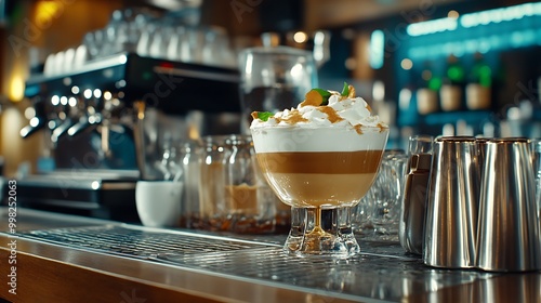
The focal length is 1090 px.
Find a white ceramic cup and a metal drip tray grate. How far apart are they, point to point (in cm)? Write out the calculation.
White ceramic cup: pixel (158, 202), depth ≈ 140.5 cm
Metal drip tray grate: pixel (137, 240), depth ≈ 123.6 cm
Offset across the image ≈ 3.6 cm
Depth offset = 140.5 - 123.6 = 16.9 cm
Distance = √(offset across the image² + depth offset²) = √(3.6² + 16.9²) = 17.3 cm
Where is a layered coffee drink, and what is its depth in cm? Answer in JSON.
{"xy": [321, 163], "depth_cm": 108.0}
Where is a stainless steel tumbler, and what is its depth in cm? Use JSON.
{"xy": [452, 203], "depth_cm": 103.2}
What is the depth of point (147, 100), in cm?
156.6
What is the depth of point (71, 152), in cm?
190.0
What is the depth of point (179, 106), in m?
1.654
